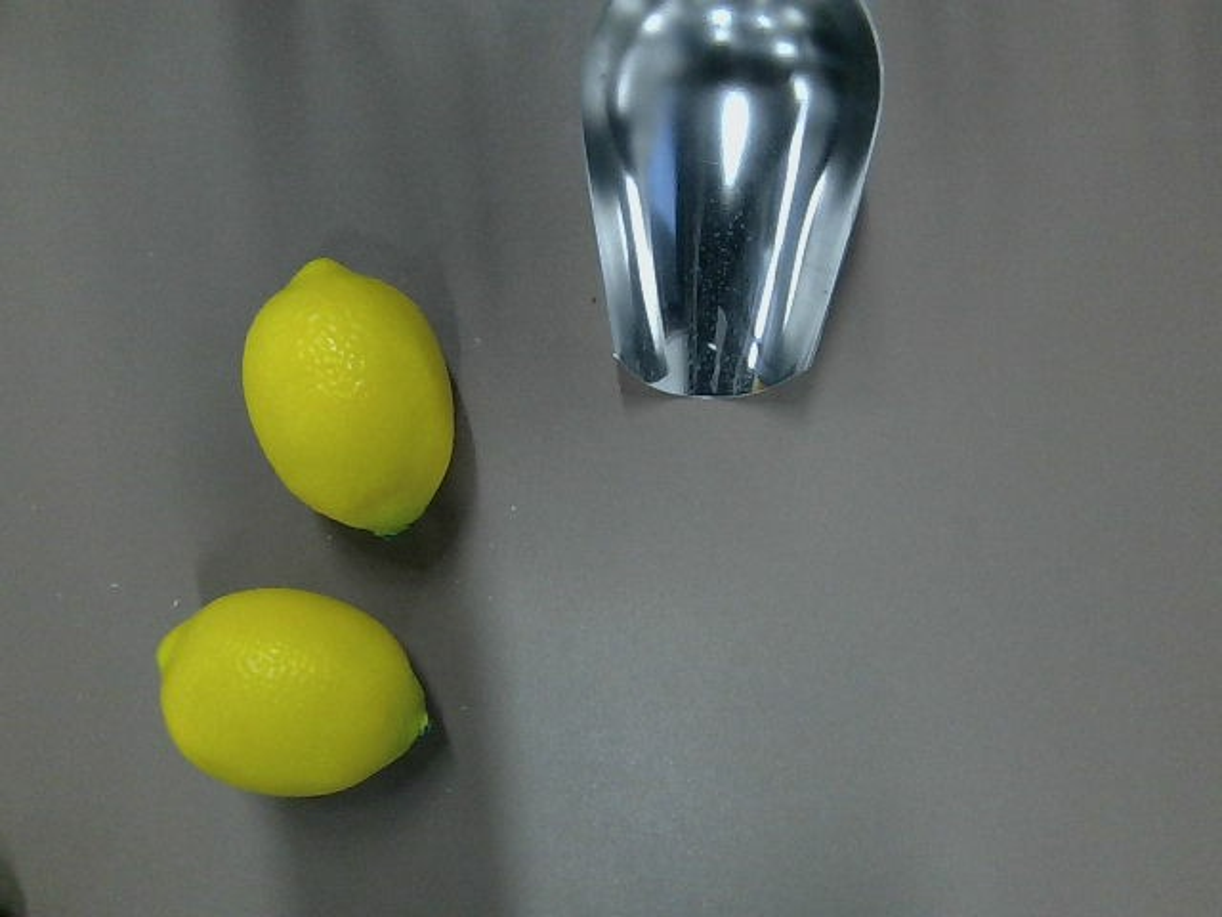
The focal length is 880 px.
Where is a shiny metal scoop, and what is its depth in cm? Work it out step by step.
Pixel: (732, 109)
Opposite edges: (592, 197), (860, 197)
Size in pixels = 860 − 592 = 268 px
True size ≈ 9.2 cm
Depth = focal length × true size / size in pixels = 880 × 9.2 / 268 = 30.2 cm
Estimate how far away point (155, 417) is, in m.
0.338
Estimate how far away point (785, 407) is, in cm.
33.6
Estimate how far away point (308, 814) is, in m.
0.351
